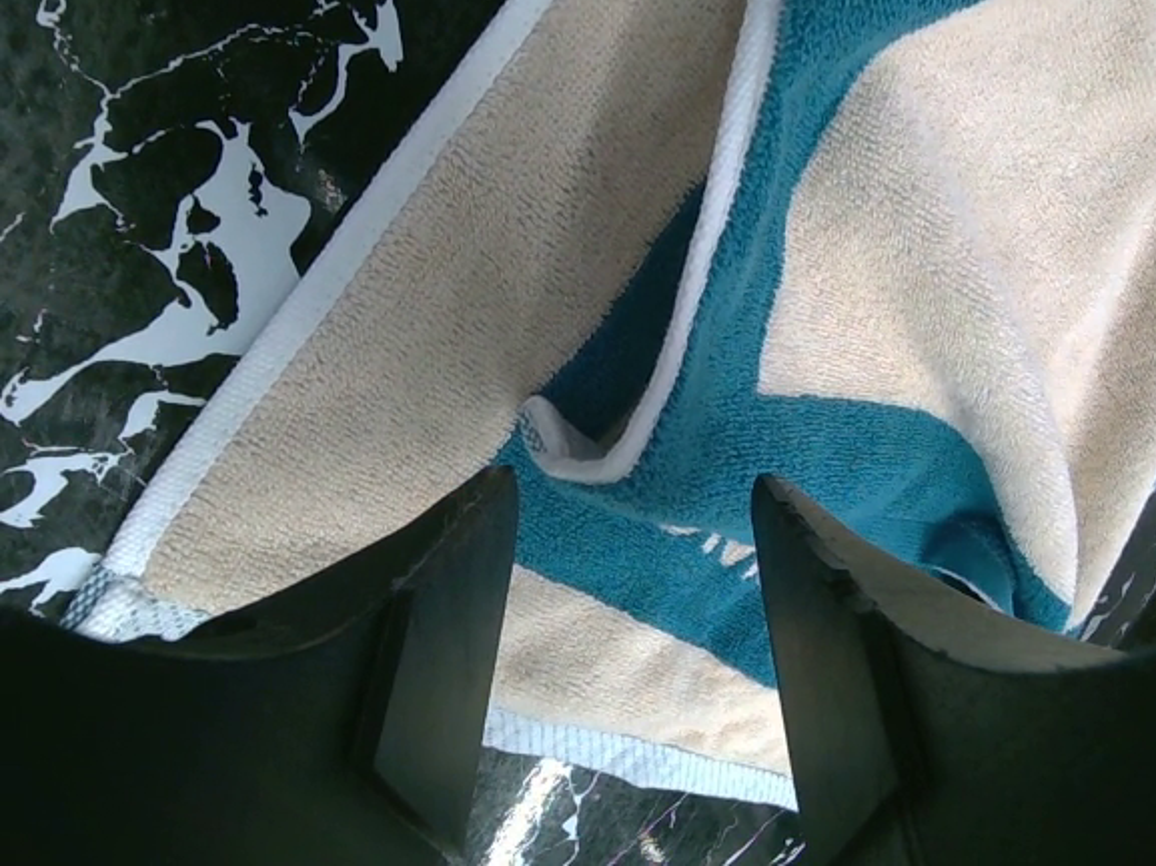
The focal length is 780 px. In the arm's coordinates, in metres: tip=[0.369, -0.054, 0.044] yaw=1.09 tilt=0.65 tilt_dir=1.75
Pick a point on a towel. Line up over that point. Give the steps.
Towel: pixel (878, 205)
Going straight down, the gripper lands at: (593, 452)
Gap right in the image ≈ 0.075 m
Gap up in the image ≈ 0.042 m
Image right, in the arm's axes = (cos(yaw), sin(yaw)) = (cos(1.09), sin(1.09)) = (0.462, 0.887)
Image up, in the arm's axes = (-sin(yaw), cos(yaw)) = (-0.887, 0.462)
Move = gap right × image right + gap up × image up = 0.075 × (0.462, 0.887) + 0.042 × (-0.887, 0.462) = (-0.003, 0.086) m
Target = tip + move = (0.369, -0.054) + (-0.003, 0.086) = (0.366, 0.032) m
Length of the move = √((-0.003)² + 0.086²) = 0.086 m
Lined up already (within 0.02 m)? 0.086 ≥ 0.02, so no
